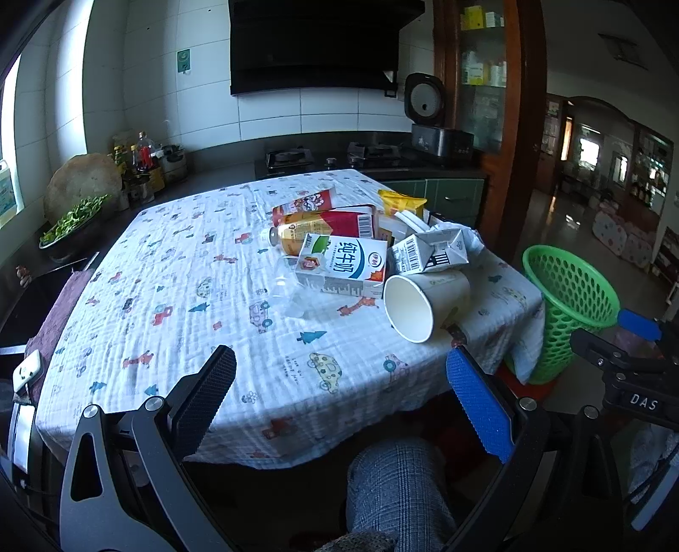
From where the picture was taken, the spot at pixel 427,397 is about 32.3cm away.
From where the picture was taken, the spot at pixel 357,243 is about 33.4cm away.
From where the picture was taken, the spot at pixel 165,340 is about 26.4cm away.
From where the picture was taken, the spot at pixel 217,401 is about 8.6cm away.
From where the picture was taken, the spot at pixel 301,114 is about 121.0cm away.
